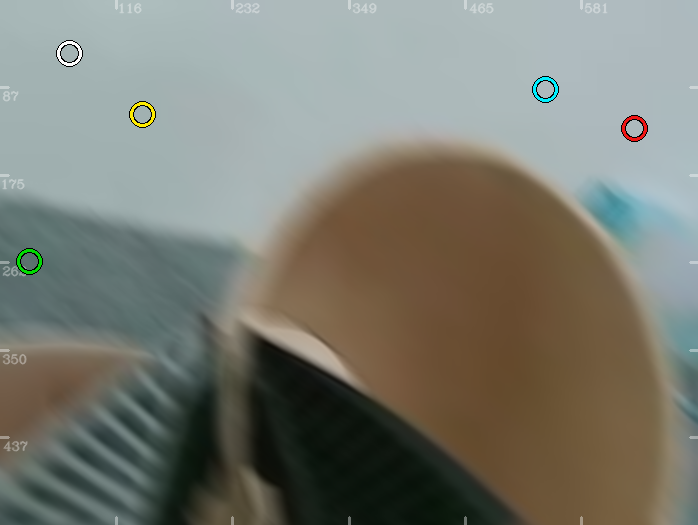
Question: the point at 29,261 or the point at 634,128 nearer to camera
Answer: The point at 29,261.

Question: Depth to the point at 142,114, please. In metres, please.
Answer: 0.45 meters.

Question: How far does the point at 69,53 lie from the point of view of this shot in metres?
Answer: 0.41 meters.

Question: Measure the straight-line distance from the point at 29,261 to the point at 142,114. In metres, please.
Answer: 0.09 meters.

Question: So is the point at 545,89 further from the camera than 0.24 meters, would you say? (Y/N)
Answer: Y.

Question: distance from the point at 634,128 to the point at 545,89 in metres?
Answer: 0.07 meters.

